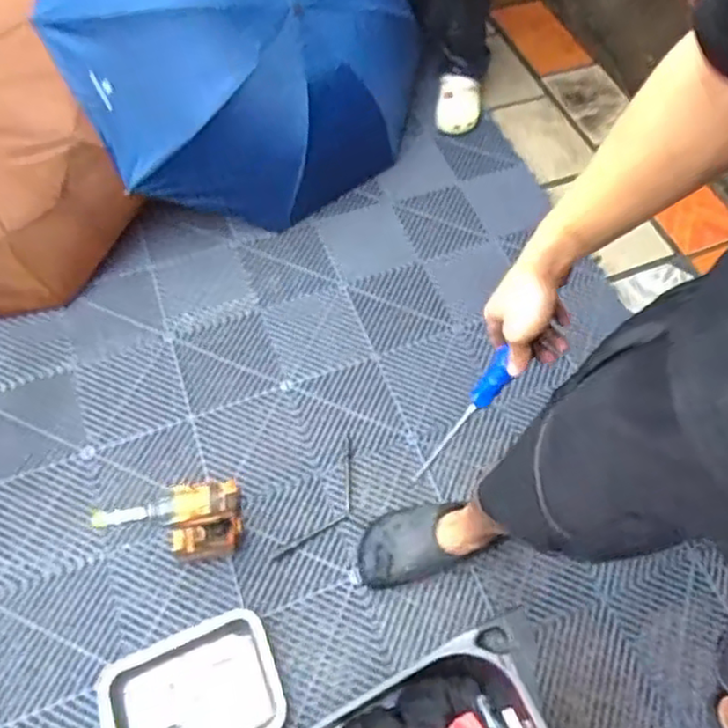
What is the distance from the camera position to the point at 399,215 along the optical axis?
1664 millimetres

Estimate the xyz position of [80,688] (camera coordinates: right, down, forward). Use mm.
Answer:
(-448, 506, 1160)

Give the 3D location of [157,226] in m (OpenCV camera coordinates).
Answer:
(-0.487, -0.327, 1.578)

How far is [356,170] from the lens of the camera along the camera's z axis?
5.415 ft

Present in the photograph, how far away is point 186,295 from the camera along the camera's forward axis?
1.524 meters

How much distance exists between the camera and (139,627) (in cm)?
119.4

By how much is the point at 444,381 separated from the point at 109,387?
697mm

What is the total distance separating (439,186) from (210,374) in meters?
0.748

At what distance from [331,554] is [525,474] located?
0.382 metres

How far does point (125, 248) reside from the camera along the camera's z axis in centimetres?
154.8

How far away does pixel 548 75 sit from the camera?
76.06 inches

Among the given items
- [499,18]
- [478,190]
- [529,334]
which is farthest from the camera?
[499,18]

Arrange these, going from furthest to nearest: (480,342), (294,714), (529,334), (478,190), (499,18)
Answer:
(499,18)
(478,190)
(480,342)
(294,714)
(529,334)

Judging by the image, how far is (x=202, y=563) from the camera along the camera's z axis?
1246 mm

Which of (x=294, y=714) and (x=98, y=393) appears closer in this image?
(x=294, y=714)

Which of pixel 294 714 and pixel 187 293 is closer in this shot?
pixel 294 714

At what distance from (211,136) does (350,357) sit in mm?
554

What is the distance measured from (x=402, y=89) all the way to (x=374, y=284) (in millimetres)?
508

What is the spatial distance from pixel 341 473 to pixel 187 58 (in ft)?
2.863

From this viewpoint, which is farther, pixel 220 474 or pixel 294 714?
pixel 220 474

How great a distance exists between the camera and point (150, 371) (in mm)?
1449

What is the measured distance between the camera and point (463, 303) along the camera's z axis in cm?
152.7

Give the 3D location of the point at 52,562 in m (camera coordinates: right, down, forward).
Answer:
(-0.547, 0.340, 1.259)
